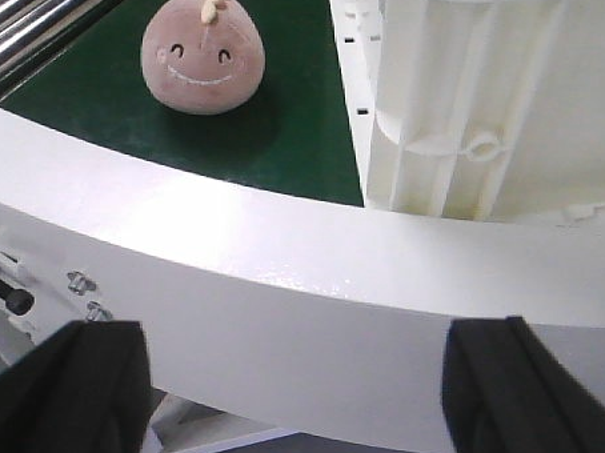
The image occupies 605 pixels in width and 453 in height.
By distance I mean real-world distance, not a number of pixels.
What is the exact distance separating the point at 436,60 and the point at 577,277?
0.13m

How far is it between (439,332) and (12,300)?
0.894 feet

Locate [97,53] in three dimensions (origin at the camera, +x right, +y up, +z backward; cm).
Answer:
(-15.8, 13.3, -50.3)

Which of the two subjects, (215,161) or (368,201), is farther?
(215,161)

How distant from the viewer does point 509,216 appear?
1.211 feet

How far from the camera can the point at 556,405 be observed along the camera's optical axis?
0.09m

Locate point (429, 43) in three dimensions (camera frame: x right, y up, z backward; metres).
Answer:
(0.053, 0.077, -0.274)

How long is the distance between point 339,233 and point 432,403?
0.387ft

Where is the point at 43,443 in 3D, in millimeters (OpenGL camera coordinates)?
(-31, -26, -82)

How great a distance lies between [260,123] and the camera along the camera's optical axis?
44.9 cm

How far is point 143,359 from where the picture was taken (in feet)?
0.35

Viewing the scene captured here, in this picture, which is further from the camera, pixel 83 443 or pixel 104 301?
pixel 104 301

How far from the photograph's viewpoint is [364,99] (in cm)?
44.6

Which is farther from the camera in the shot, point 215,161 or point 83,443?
point 215,161

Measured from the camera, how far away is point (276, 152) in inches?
17.02

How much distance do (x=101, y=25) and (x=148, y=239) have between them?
25.8 centimetres

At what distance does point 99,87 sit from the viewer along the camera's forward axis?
18.84 inches

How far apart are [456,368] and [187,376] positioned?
1.205 feet

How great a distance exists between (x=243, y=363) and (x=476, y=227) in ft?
0.54

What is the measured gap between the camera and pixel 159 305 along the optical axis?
0.39m

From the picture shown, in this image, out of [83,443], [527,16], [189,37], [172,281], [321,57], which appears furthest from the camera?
[321,57]

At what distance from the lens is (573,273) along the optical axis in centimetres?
32.9

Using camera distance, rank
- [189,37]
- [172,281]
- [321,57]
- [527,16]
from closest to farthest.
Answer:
1. [527,16]
2. [172,281]
3. [189,37]
4. [321,57]
